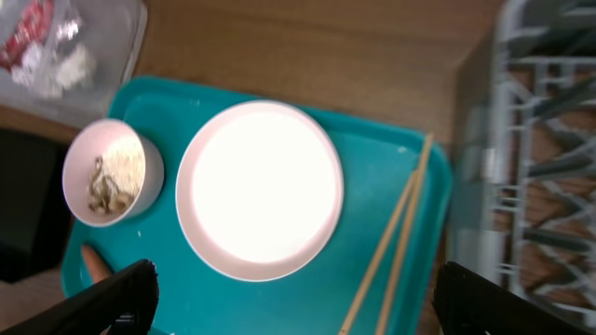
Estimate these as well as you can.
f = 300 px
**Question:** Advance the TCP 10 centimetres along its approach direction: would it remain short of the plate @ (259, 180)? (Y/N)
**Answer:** Y

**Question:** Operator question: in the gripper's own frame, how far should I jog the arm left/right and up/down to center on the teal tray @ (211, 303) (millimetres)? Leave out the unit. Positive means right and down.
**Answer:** -94, 206

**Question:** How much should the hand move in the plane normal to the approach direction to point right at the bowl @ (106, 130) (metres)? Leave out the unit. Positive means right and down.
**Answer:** -0.230, 0.040

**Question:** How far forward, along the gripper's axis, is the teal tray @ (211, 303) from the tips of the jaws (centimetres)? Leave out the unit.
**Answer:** 16.8

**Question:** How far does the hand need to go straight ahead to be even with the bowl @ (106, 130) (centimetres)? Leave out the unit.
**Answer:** 27.4

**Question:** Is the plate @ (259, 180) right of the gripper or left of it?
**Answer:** left

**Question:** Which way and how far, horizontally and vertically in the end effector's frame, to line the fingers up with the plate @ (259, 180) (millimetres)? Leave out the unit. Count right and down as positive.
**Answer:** -41, 83

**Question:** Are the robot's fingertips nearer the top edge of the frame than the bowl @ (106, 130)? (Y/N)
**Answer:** N

